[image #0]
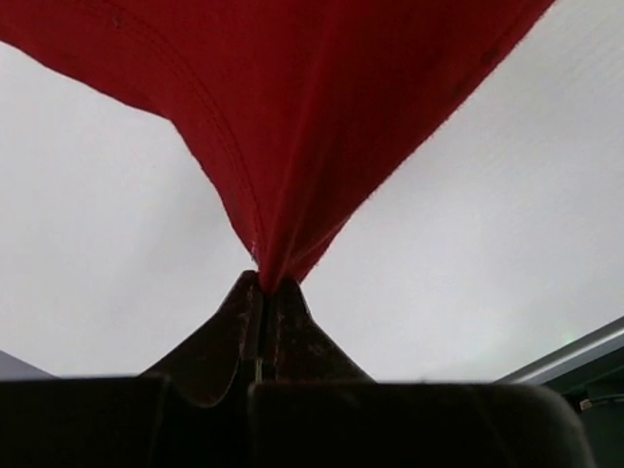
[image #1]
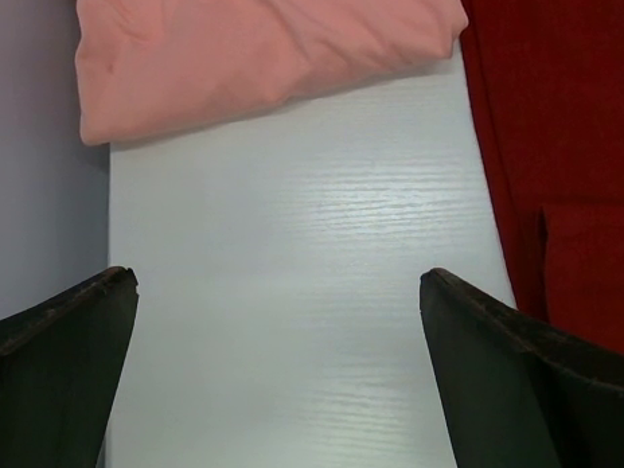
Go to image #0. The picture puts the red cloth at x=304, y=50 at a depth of 15.8 centimeters.
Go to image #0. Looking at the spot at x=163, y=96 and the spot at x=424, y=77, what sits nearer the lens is the spot at x=424, y=77.
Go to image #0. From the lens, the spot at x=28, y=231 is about 26.6 centimeters away.
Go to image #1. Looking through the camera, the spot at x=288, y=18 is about 28.4 centimeters away.
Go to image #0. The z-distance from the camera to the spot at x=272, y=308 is 10.8 centimeters.
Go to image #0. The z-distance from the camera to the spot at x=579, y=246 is 21.6 centimeters.
